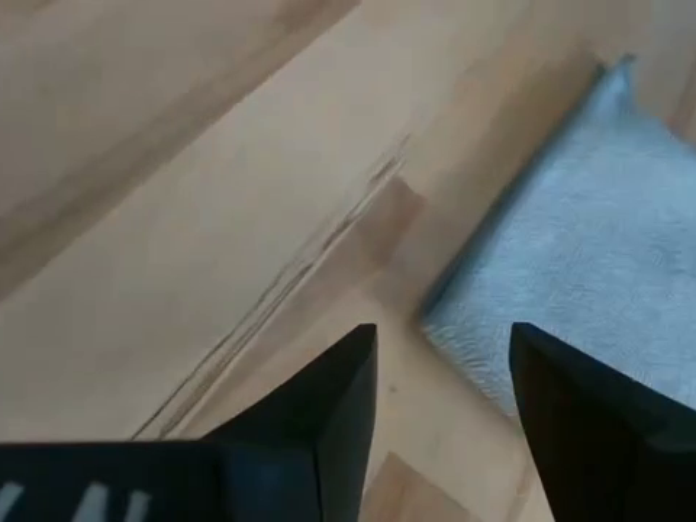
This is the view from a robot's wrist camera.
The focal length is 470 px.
Prompt: how far do the fingers have to go forward to get to the grey towel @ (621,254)
(Unit: cm) A rough figure will do.
Response: The forward offset of the grey towel from the gripper's fingertips along the gripper's axis is 7 cm.

Prompt: Within 5 cm, is the end effector aimed at the grey towel?
Response: No.

